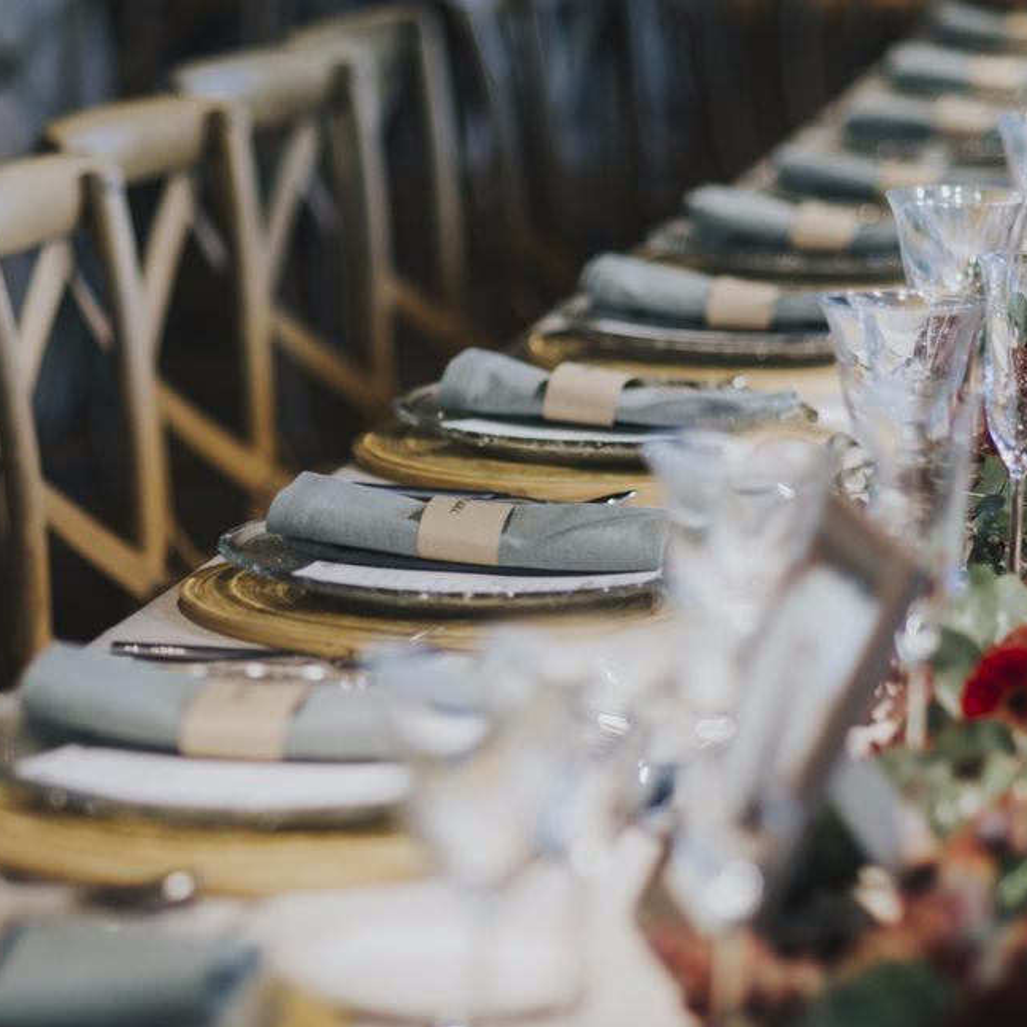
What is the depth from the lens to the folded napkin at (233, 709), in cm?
309.1
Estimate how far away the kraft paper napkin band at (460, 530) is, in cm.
347.6
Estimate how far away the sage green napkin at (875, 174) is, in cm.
510.8
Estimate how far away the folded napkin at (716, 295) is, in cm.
421.1
